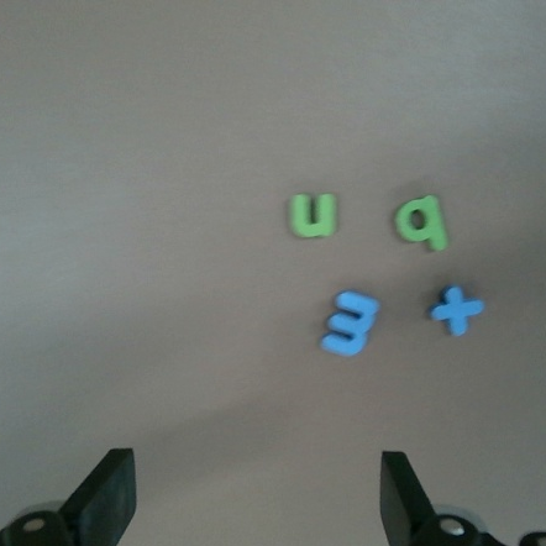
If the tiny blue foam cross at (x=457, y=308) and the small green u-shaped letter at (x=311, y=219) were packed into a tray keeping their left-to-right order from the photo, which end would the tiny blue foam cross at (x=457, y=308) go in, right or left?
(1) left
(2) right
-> 2
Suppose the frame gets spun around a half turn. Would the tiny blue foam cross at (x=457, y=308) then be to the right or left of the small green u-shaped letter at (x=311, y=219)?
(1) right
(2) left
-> 2
